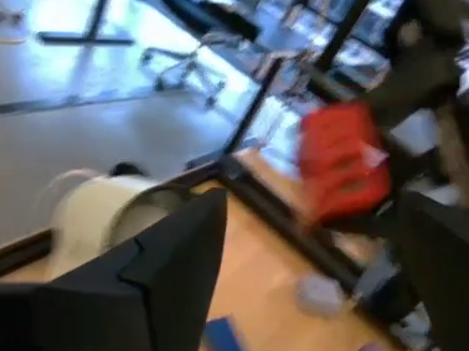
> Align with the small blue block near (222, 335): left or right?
Left.
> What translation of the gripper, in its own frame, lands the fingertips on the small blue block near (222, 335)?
0.069 m to the left / 0.309 m down / 0.251 m forward.
